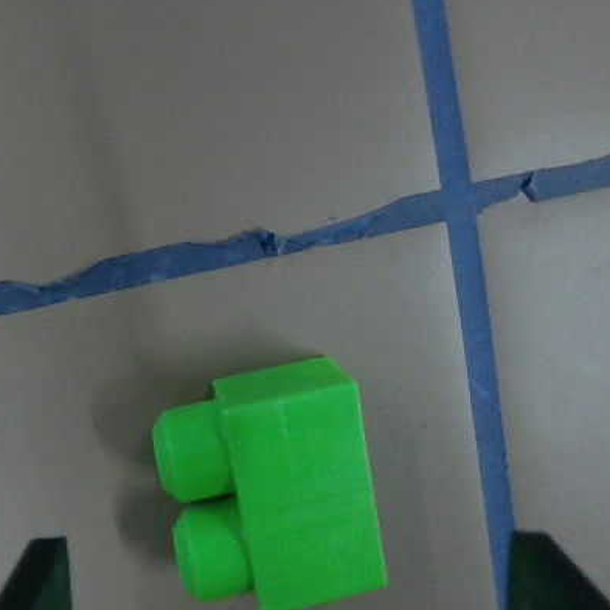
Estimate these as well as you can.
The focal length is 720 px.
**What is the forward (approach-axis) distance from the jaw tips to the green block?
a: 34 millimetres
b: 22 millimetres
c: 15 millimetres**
a

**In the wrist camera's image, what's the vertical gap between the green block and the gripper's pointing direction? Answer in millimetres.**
9 millimetres up.

